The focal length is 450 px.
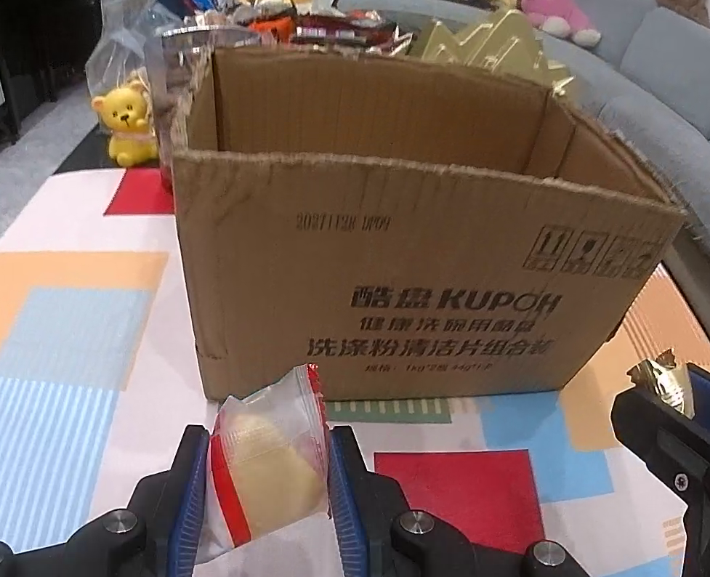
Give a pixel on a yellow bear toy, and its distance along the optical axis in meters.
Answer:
[127,122], 0.382 meters

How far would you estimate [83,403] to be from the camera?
8.53 inches

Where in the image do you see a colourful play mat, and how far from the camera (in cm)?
[40, 354], 23.3 cm

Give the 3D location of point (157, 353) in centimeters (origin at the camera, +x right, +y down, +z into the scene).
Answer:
(-12.0, 3.9, 25.2)

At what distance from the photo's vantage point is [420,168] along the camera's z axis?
0.472 feet

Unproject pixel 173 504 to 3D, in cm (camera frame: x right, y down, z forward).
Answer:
(-3.5, 4.3, 7.6)

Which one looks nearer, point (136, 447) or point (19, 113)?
point (136, 447)

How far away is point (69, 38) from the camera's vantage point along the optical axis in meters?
1.431

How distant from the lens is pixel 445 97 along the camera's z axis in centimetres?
27.4

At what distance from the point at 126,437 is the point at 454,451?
0.183 m

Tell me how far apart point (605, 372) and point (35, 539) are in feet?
1.264

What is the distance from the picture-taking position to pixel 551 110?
277mm

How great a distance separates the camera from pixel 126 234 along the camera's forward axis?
331mm

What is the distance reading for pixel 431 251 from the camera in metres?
0.170

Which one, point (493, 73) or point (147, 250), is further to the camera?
point (147, 250)

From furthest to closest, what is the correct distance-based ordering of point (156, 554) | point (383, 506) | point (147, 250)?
point (147, 250) → point (383, 506) → point (156, 554)

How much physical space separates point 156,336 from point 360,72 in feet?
0.692

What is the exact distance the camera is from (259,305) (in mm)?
180

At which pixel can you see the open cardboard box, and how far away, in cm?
(418, 280), 18.1 cm

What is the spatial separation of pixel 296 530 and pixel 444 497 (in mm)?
80
